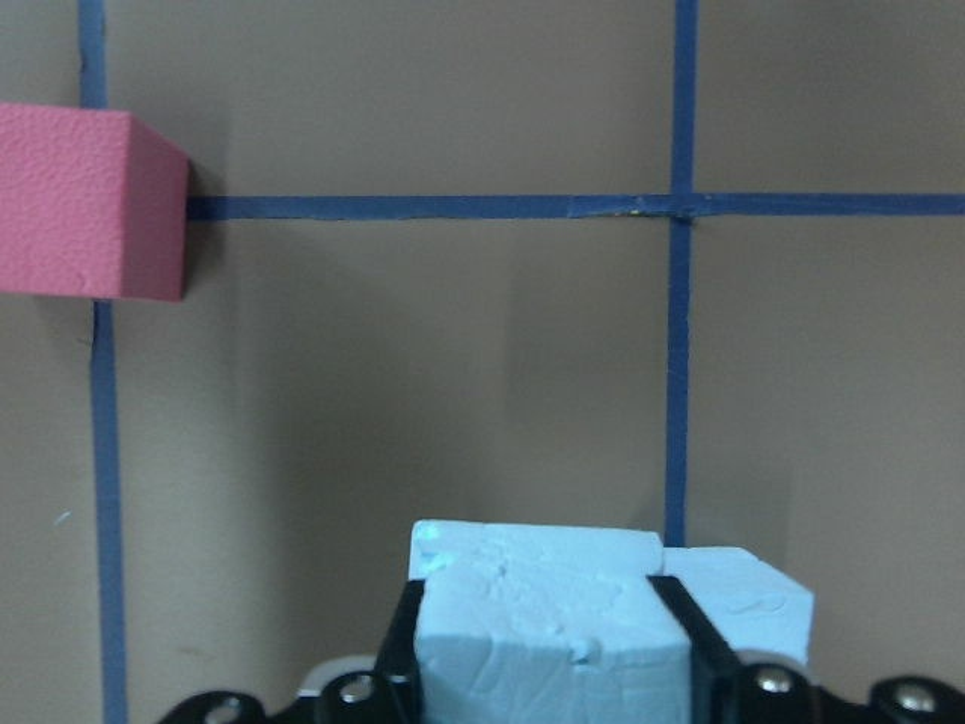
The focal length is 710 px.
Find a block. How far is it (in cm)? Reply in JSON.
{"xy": [92, 181], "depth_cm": 24.8}
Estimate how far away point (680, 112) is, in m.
0.300
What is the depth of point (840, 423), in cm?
32.0
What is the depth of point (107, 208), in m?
0.250
